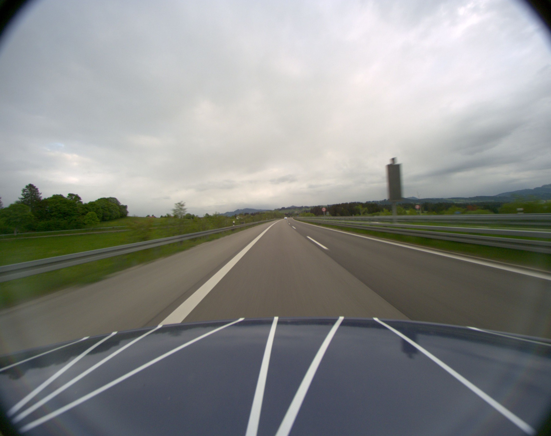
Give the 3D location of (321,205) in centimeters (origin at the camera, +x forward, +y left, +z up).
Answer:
(3823, -890, 283)

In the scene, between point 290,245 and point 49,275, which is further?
point 290,245

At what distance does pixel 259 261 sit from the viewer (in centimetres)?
749

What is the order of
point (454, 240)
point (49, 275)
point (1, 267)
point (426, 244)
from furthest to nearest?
point (1, 267), point (426, 244), point (454, 240), point (49, 275)

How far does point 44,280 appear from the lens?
4.52 m

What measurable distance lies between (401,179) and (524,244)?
9.07 m

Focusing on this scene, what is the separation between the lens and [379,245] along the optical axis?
34.3 ft

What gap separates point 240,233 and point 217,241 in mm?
7339

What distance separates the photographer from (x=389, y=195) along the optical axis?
13822mm

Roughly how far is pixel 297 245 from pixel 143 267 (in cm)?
737

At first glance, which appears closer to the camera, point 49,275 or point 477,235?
point 49,275

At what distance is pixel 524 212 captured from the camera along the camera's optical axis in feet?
77.9

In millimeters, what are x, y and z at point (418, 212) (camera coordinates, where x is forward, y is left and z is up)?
(44627, -32682, 1688)

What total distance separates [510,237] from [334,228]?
678 inches

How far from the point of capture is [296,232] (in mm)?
20952

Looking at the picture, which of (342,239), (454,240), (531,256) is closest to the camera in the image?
(531,256)

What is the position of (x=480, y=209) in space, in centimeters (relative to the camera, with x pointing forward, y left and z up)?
(2927, -3080, 158)

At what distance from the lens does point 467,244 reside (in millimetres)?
7042

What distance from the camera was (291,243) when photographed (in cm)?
1195

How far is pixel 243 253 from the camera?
9.09 meters

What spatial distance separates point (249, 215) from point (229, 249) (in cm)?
6699

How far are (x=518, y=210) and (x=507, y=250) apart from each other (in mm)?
24690
